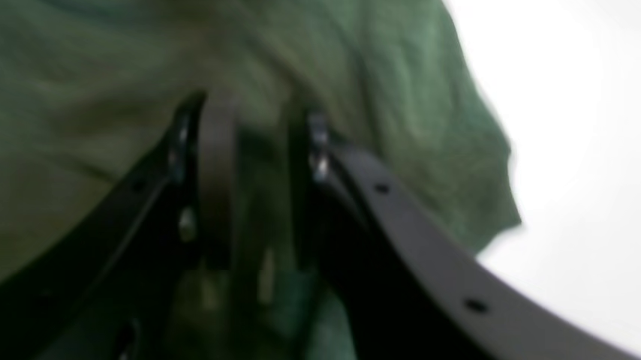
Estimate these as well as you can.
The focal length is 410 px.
The distance from the camera to the point at (x=125, y=38) comes out to 109 mm.
Relative to the point at (x=173, y=23), the point at (x=565, y=168) is further back by 38 mm.
In the comparison between the point at (x=559, y=43) and the point at (x=317, y=91), the closer to the camera is the point at (x=317, y=91).
The estimated depth of the point at (x=630, y=315) from the camera is 165 mm.
From the viewpoint of this photo, the point at (x=379, y=24) is 119 mm away.
